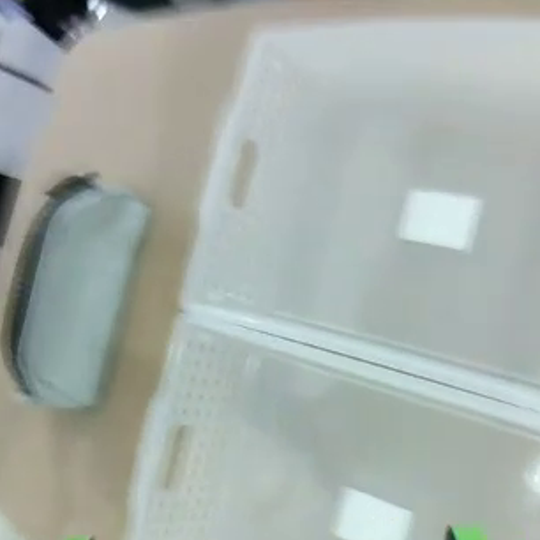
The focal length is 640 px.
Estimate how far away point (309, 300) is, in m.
0.47
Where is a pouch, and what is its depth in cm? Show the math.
Pixel: (71, 315)
Edge pixels: (40, 402), (97, 184)
Span in the image = √((97 − 40)² + (402 − 184)²) = 225 px
Actual span ≈ 21.0 cm
Distance from the camera = focal length × actual span ÷ span in the image = 640 × 21.0 ÷ 225 = 59.7 cm
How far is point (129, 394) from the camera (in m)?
0.58
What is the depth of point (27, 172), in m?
0.75
